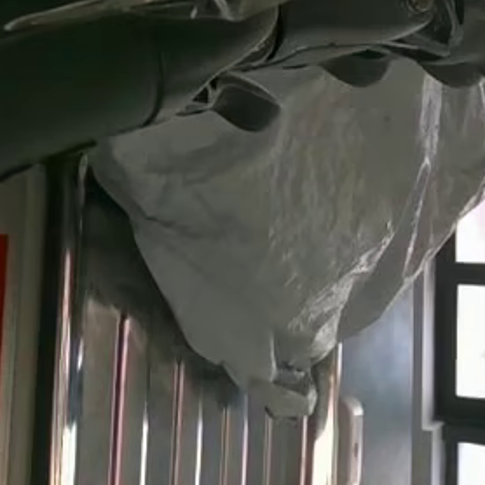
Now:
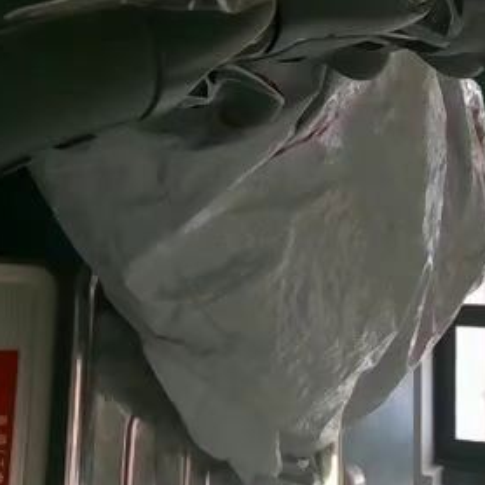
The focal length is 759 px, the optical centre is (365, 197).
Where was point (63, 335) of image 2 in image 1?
[53, 224]
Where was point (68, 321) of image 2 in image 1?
[59, 210]
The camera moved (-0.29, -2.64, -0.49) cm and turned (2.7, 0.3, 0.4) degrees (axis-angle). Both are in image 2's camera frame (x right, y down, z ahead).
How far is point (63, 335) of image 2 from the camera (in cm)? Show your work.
Same point in image 1: (53, 224)
Lens distortion: small
Corrected for the turn = (53, 224) rotated by (-2.7, -0.3, -0.4) degrees = (48, 262)
Shift in y = 262 - 335 = -73 px
Pixels from centre = 262 - 197 = 65 px
Depth = (focal length × move down - pixels from centre × move ahead) / shift = (759 × (-2.64) - 65 × (-0.49)) / (-73) = (-2003.76 - (-31.85)) / (-73) = -1971.91 / (-73) = 27.0 cm
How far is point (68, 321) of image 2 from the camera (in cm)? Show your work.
Same point in image 1: (59, 210)
Lens distortion: small
Corrected for the turn = (59, 210) rotated by (-2.7, -0.3, -0.4) degrees = (54, 248)
Shift in y = 248 - 321 = -73 px
Pixels from centre = 248 - 197 = 51 px
Depth = (focal length × move down - pixels from centre × move ahead) / shift = (759 × (-2.64) - 51 × (-0.49)) / (-73) = (-2003.76 - (-24.99)) / (-73) = -1978.77 / (-73) = 27.1 cm
